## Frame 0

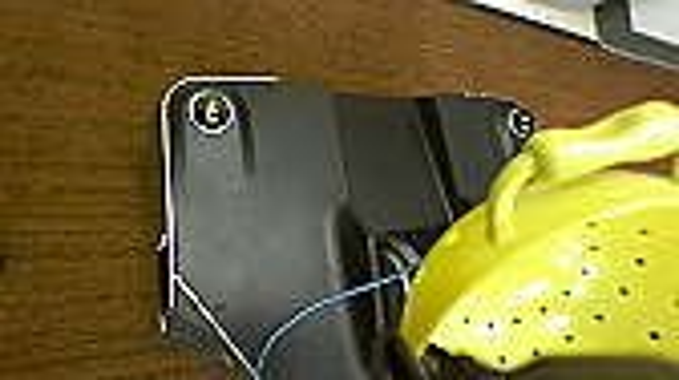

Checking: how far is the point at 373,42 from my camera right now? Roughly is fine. Depth: 74 cm.
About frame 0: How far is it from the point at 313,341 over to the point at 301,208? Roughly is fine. Looks like 16 cm.
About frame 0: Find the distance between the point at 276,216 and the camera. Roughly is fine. The depth is 46 cm.
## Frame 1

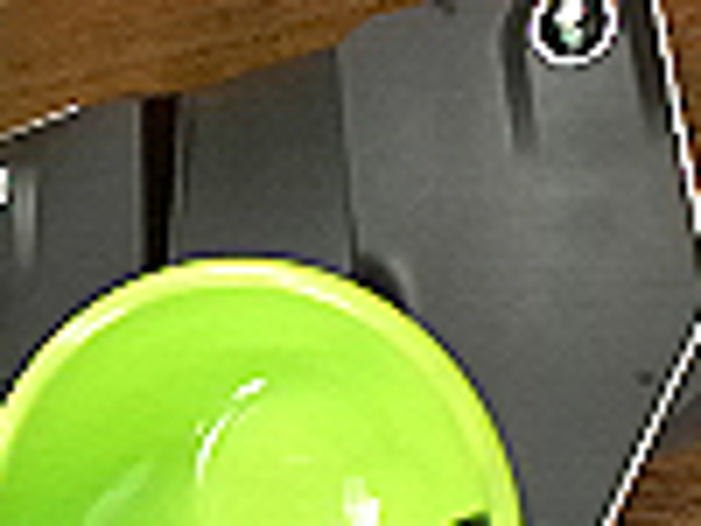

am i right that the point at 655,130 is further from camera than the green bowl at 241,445 yes
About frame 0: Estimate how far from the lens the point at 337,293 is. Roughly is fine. Close to 46 cm.
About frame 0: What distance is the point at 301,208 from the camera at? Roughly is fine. Approximately 48 cm.
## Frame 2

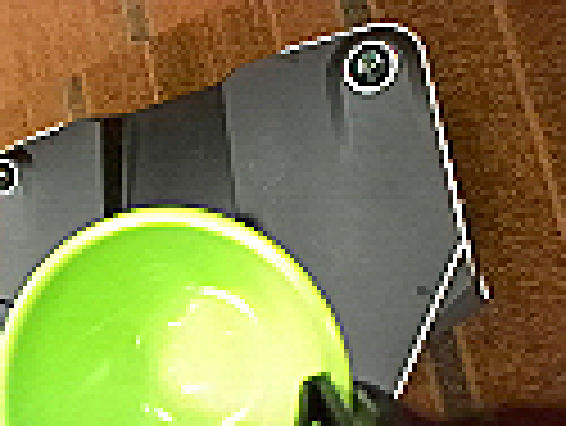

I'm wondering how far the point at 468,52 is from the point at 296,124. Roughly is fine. 39 cm or so.
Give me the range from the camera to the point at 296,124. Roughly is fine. Estimated at 45 cm.
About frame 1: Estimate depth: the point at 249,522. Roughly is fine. Roughly 17 cm.
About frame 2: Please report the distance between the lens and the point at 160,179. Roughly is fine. Its depth is about 55 cm.
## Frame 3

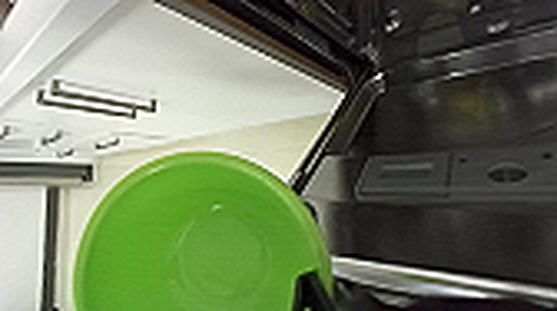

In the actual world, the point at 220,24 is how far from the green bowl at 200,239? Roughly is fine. Somewhere around 36 cm.
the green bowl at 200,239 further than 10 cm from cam yes
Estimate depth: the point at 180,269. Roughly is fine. 18 cm or so.
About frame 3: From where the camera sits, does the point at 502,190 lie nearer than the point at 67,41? yes
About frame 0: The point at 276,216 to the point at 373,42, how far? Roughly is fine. Roughly 46 cm in a straight line.
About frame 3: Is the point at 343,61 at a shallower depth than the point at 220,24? no
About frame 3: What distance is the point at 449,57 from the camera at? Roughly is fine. The depth is 60 cm.
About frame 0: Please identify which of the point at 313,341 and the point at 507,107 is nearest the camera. Going with the point at 313,341.
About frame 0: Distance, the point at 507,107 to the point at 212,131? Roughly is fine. They're about 53 cm apart.
